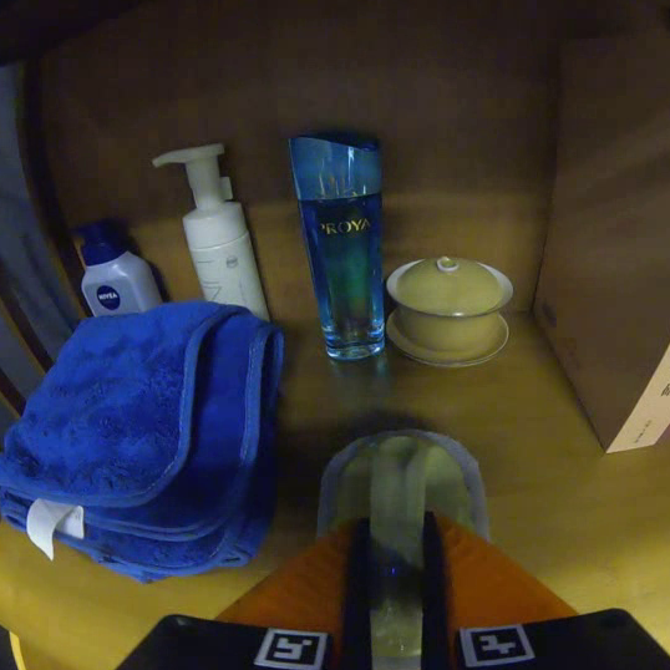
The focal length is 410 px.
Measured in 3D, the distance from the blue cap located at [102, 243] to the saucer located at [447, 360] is 30.9 cm.
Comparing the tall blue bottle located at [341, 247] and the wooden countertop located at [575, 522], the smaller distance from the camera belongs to the wooden countertop.
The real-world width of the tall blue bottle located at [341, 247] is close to 4.9 cm.
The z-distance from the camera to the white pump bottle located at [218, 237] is 28.2 cm.
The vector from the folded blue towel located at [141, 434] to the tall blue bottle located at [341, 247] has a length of 17.5 cm.
